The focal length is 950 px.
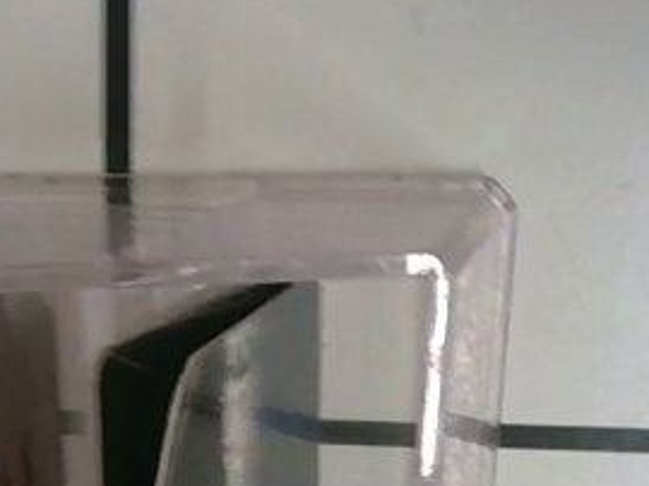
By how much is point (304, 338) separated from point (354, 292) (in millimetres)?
12

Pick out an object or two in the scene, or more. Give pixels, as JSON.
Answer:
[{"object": "clear box", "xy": [467, 417]}]

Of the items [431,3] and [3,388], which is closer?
[3,388]

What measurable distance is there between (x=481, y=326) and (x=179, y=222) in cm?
4.6

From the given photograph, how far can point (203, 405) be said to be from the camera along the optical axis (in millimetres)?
94

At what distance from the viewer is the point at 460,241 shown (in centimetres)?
13.6

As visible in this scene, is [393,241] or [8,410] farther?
[393,241]

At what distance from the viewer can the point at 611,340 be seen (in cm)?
14.3

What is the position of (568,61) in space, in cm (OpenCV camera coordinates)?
(3.2, -2.4, 13.5)

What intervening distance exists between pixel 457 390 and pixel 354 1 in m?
0.06

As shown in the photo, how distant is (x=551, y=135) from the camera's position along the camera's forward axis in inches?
5.39

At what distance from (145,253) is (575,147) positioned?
61 millimetres

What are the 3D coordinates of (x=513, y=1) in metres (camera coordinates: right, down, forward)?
(0.025, -0.031, 0.133)

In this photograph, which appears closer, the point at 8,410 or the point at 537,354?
the point at 8,410

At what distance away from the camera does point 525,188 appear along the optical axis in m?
0.14

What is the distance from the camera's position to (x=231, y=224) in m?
0.13

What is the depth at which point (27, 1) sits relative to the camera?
12.8 cm

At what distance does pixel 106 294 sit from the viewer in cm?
12.6
